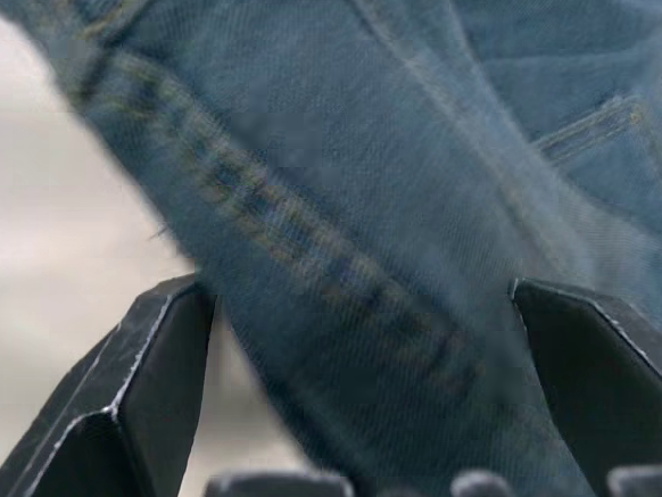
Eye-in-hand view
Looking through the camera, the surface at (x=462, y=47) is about 12.1 centimetres away.
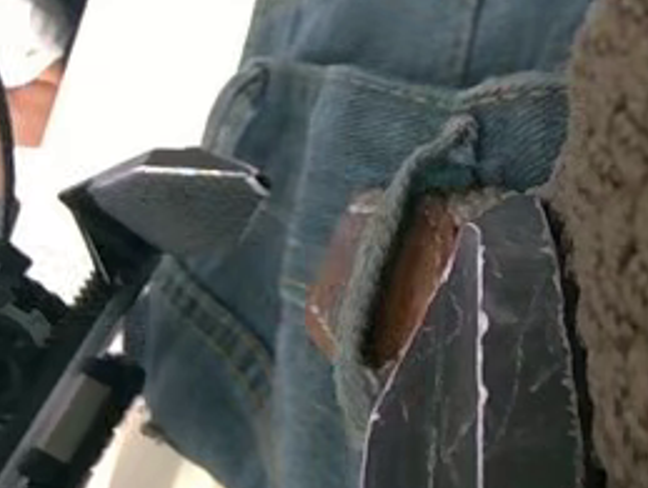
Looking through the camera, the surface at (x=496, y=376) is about 6.8 centimetres away.
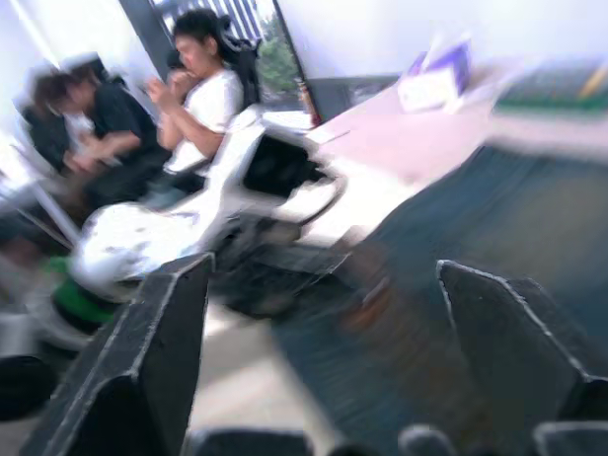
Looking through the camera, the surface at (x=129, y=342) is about 6.5 centimetres away.
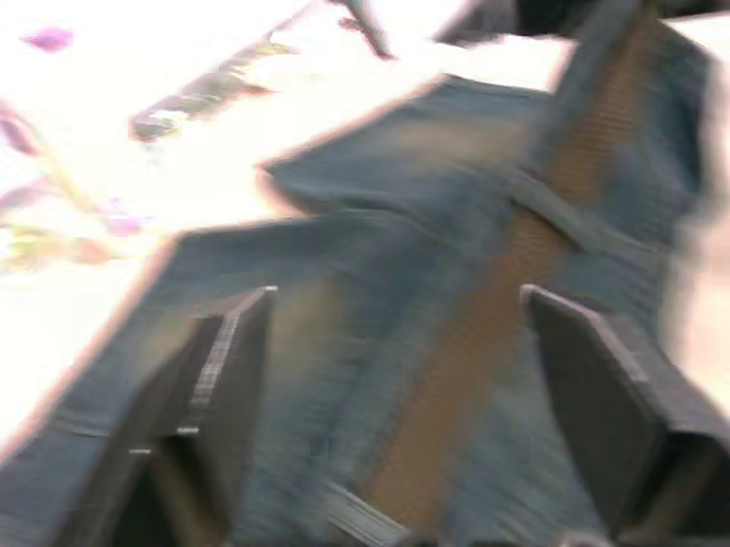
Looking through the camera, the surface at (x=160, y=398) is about 6.2 centimetres away.
